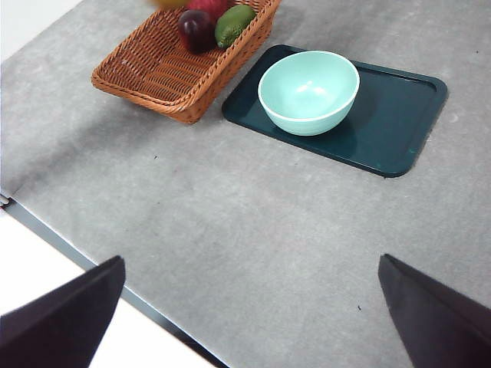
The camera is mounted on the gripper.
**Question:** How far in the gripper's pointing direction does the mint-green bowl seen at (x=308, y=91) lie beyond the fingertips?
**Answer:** I'd say 377 millimeters.

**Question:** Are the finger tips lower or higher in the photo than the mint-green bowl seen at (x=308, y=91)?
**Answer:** In the photo, the finger tips appear lower than the mint-green bowl seen at (x=308, y=91).

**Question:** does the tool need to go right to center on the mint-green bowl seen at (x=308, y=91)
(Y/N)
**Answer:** Y.

